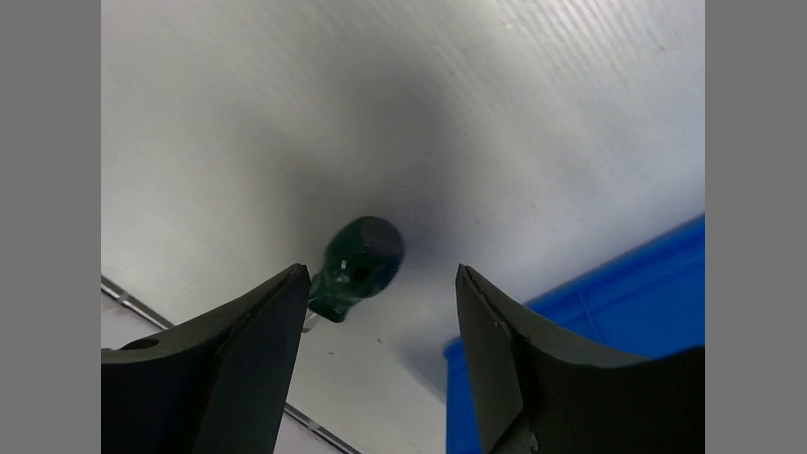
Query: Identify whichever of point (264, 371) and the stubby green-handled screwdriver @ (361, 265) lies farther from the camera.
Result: I think the stubby green-handled screwdriver @ (361, 265).
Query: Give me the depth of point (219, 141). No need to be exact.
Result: Depth: 18 centimeters.
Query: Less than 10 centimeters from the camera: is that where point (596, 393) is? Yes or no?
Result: Yes
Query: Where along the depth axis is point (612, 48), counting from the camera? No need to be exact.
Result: Roughly 15 centimeters.
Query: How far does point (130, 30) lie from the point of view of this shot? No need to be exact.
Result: Estimated at 16 centimeters.
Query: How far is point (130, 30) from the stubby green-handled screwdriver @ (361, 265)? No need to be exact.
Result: It comes to 13 centimeters.
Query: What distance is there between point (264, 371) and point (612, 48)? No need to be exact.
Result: They're about 16 centimeters apart.
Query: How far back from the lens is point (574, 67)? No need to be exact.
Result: About 15 centimeters from the camera.
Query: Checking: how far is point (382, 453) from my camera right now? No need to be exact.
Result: 31 centimeters from the camera.
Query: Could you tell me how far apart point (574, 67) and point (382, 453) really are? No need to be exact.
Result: It comes to 30 centimeters.
